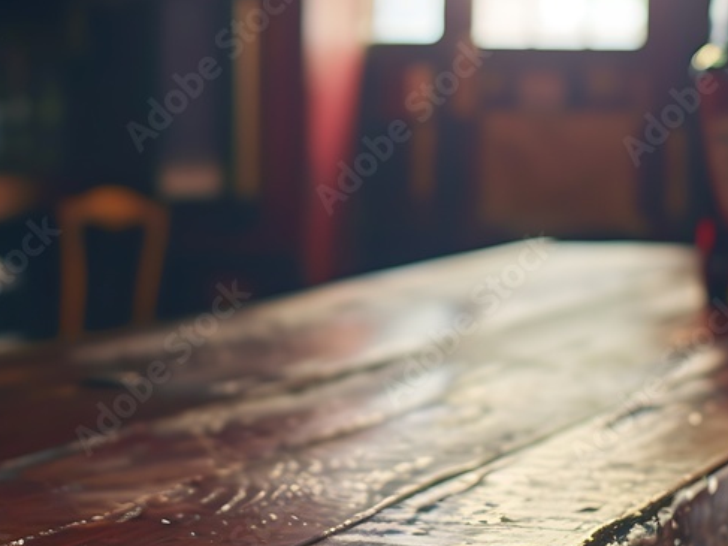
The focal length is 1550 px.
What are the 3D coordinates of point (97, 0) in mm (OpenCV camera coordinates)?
(-788, -806, 4571)

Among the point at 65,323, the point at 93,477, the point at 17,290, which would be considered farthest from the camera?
the point at 17,290

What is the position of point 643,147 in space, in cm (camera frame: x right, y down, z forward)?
(81, -37, 457)

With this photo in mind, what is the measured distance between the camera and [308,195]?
464cm

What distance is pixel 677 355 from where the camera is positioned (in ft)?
5.29

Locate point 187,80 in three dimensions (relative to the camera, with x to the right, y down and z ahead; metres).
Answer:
(-0.52, -0.57, 4.58)

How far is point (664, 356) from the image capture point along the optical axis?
5.26 ft

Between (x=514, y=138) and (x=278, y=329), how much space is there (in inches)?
122

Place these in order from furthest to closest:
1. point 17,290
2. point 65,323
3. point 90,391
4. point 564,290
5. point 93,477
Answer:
point 17,290
point 65,323
point 564,290
point 90,391
point 93,477

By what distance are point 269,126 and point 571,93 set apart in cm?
91

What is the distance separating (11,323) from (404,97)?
1.40 meters

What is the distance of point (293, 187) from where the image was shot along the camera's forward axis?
464 centimetres

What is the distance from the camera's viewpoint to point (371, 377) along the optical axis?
142 centimetres

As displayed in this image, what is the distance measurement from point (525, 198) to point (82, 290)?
1738mm

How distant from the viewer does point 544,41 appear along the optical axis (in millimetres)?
4703

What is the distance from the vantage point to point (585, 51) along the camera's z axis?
15.1ft

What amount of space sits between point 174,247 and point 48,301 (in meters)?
0.41

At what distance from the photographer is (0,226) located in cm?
454

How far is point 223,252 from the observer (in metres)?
4.71

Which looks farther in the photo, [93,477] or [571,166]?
[571,166]

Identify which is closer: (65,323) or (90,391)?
(90,391)

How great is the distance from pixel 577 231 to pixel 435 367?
3.28 metres
